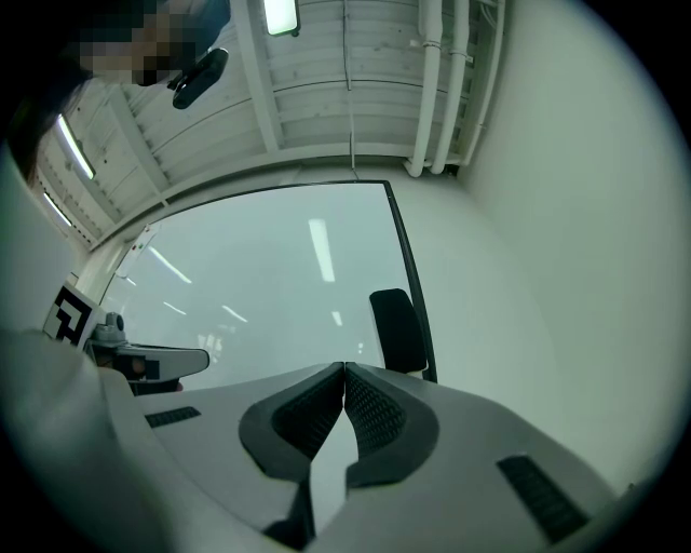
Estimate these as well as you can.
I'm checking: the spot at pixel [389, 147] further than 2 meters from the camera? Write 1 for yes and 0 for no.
0
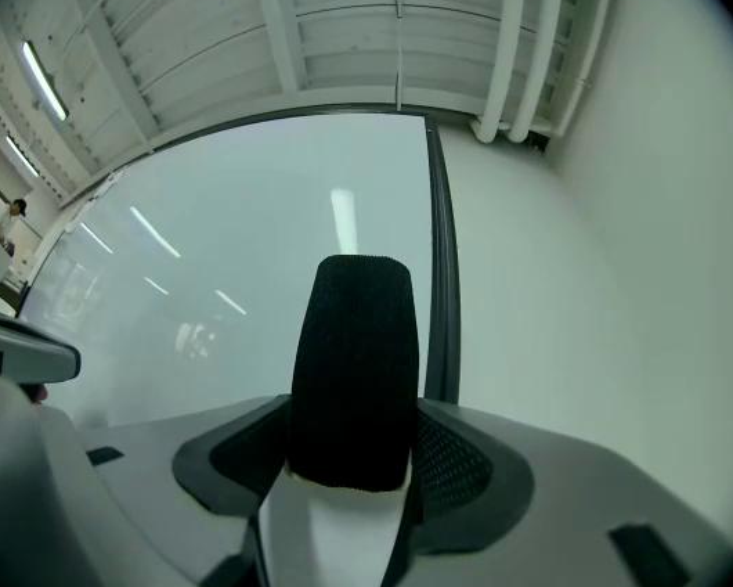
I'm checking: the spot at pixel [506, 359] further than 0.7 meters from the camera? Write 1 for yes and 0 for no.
0
